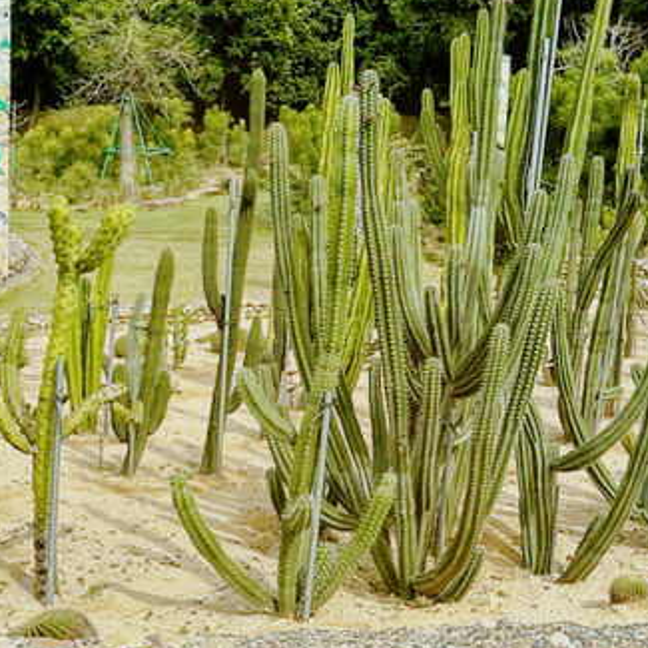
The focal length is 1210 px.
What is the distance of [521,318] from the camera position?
3.42 m

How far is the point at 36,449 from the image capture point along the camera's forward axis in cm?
354

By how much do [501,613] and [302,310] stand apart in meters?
1.12

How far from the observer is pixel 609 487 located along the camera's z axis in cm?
424

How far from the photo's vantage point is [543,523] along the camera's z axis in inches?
158

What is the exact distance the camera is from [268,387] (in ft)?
12.4

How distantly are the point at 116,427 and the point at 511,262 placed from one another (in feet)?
7.70

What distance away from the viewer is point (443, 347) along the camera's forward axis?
11.9ft

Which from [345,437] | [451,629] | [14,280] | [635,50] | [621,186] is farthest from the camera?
[635,50]

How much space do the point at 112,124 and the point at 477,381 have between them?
15.3 meters

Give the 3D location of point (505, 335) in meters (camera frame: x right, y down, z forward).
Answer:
(0.50, 0.03, 3.32)

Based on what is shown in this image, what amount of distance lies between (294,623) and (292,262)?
116cm

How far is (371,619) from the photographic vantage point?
3542 mm

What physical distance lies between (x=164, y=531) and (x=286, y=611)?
0.99 meters

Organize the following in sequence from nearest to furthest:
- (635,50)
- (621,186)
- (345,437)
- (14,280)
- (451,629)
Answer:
1. (451,629)
2. (345,437)
3. (621,186)
4. (14,280)
5. (635,50)

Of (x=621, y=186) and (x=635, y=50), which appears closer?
(x=621, y=186)

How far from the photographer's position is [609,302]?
211 inches

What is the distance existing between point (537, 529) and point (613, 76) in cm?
1055

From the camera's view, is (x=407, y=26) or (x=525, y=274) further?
(x=407, y=26)

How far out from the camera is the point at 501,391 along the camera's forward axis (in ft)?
11.2

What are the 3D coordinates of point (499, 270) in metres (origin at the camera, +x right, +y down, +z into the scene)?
(1.43, -0.44, 9.84)

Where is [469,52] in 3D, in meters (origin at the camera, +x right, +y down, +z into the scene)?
(0.51, -0.96, 4.28)

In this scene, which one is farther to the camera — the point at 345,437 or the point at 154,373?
the point at 154,373
